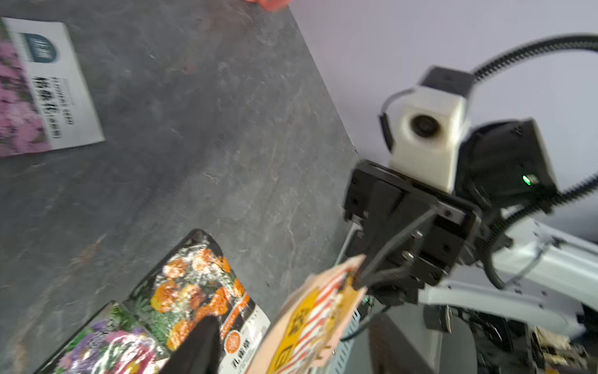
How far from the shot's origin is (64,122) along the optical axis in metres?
0.245

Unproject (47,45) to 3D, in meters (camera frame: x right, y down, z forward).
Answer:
(-0.237, -0.125, 0.242)

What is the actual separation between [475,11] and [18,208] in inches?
27.16

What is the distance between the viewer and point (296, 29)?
1.833 ft

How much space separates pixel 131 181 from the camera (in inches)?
11.16

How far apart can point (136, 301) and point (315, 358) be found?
206 mm

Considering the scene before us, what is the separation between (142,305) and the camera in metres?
0.275

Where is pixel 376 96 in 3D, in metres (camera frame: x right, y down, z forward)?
(0.183, -0.204, 0.648)

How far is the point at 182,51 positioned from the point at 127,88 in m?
0.095

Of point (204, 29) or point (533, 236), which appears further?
point (204, 29)

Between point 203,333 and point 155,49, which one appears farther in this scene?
point 155,49

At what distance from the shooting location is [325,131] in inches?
23.12

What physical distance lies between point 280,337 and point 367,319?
0.538 metres

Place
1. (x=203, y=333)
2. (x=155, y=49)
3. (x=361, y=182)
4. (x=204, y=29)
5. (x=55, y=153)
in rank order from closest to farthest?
(x=203, y=333) < (x=361, y=182) < (x=55, y=153) < (x=155, y=49) < (x=204, y=29)

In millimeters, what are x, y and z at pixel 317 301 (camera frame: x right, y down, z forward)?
(9, 56, 144)

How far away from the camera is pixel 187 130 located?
0.341 metres

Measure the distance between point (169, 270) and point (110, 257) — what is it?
0.060 m

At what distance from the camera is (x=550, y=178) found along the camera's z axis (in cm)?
20.1

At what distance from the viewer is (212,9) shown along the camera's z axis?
15.72 inches

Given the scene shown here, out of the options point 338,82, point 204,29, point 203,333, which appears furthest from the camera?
point 338,82

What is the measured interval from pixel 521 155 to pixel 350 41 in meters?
0.484

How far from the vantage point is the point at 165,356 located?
0.287 metres

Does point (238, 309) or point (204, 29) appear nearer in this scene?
point (238, 309)
